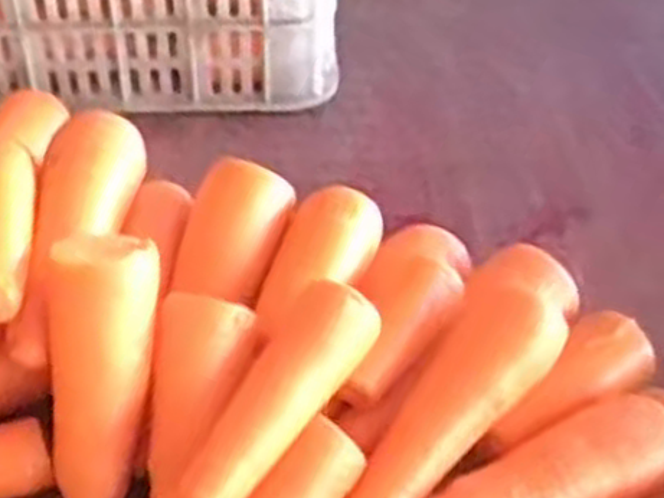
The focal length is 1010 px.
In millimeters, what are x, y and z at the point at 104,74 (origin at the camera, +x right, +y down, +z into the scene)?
(-188, -145, 818)

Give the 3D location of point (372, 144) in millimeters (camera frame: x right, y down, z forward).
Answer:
(31, -83, 807)

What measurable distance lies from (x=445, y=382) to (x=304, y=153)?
297 mm

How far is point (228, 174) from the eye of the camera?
60.1cm

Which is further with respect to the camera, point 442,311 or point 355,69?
point 355,69

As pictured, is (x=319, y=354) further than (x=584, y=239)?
No

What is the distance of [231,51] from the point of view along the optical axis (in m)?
0.809

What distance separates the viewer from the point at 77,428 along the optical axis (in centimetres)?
52.3

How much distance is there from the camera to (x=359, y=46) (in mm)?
906

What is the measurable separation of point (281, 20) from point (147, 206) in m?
0.244

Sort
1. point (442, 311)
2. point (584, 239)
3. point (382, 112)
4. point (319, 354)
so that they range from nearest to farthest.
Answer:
point (319, 354), point (442, 311), point (584, 239), point (382, 112)

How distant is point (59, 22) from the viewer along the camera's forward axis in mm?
781

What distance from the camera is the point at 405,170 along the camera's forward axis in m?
0.783

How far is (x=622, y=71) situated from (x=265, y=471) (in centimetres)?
52.7

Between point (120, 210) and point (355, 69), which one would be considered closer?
point (120, 210)

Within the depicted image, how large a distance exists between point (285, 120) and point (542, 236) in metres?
0.228

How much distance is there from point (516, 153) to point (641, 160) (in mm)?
91

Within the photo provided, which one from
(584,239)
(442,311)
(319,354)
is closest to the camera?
(319,354)

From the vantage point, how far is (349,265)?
0.591 metres

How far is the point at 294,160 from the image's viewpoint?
0.788 metres

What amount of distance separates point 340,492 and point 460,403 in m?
0.079

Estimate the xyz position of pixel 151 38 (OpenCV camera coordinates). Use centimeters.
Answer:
(-14.4, -16.9, 79.6)

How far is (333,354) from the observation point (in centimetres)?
52.3
